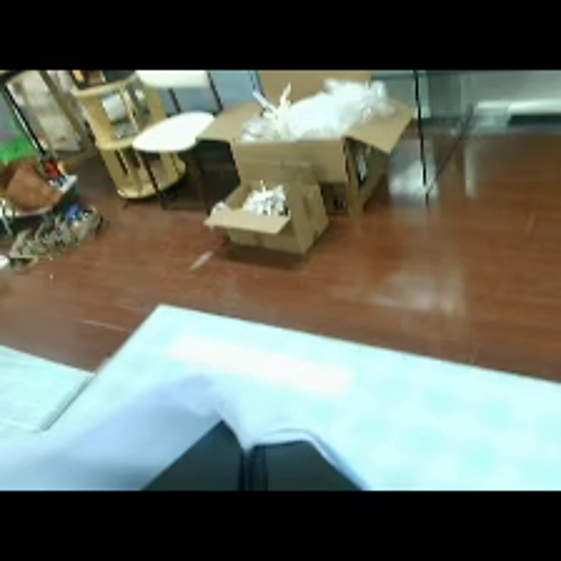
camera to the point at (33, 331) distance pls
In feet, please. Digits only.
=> 8.8
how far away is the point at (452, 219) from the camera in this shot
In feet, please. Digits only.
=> 7.9
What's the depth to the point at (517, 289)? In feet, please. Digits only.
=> 6.6
